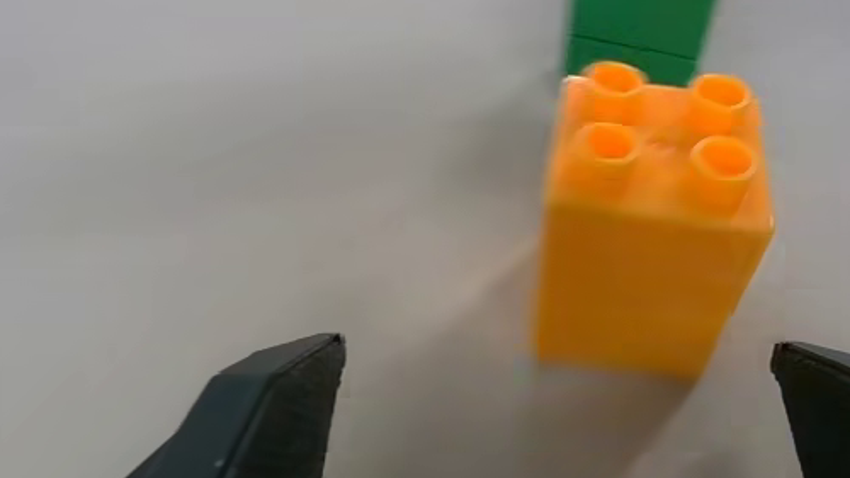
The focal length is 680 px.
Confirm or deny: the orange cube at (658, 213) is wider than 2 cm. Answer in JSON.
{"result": true}
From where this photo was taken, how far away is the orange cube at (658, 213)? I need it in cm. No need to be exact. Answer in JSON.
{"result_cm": 9}
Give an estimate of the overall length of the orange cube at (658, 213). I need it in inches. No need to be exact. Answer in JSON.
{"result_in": 2}
